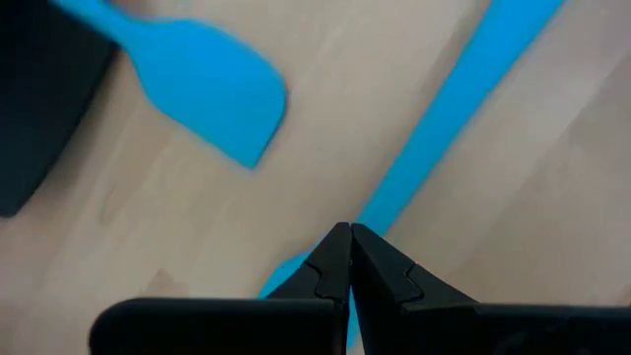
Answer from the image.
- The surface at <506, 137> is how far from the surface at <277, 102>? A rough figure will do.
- About 78 mm
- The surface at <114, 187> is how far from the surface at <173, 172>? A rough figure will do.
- About 29 mm
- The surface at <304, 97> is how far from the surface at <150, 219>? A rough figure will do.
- About 80 mm
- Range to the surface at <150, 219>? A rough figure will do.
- About 129 mm
